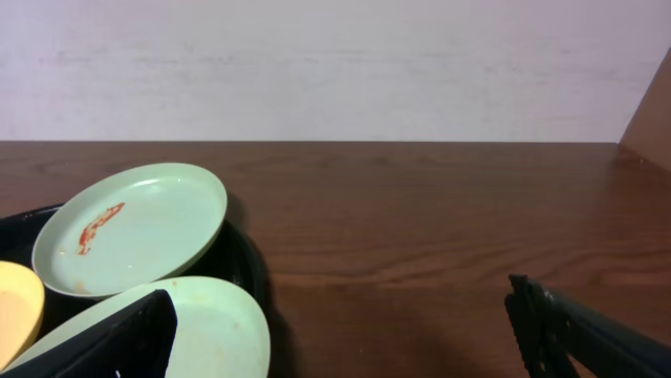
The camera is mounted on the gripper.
What distance separates the spot at (350, 347) from the camera (inches)? Roughly is fine. roughly 11 inches
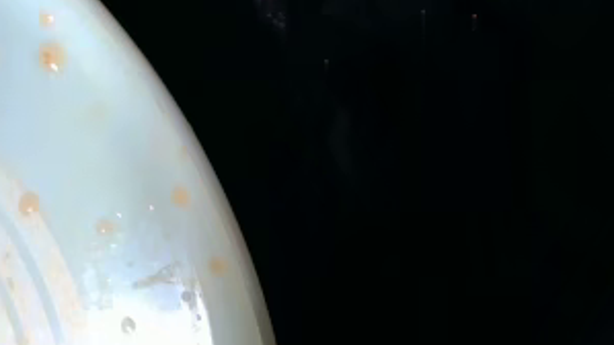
What distance separates the spot at (89, 255) from the camera (inches)? Roughly is fine. roughly 4 inches
